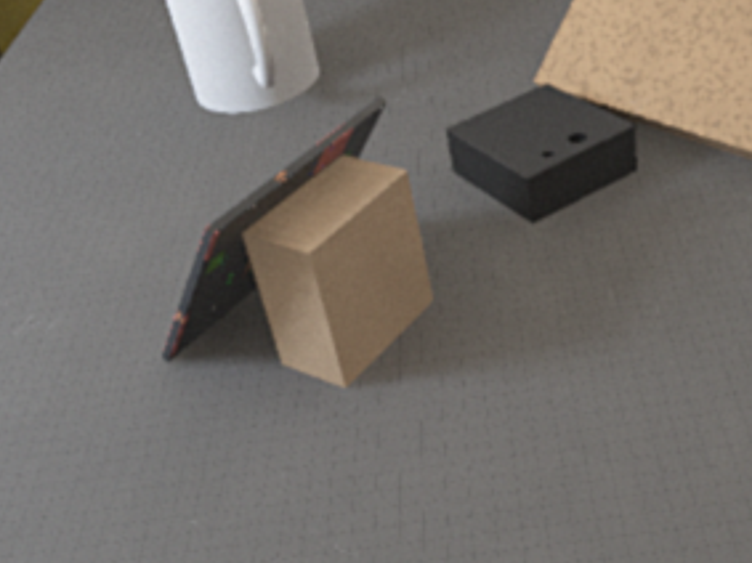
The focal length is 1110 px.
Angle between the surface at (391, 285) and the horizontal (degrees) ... 90
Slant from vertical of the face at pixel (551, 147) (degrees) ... 89
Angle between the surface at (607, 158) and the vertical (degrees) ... 1
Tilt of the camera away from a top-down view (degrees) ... 55
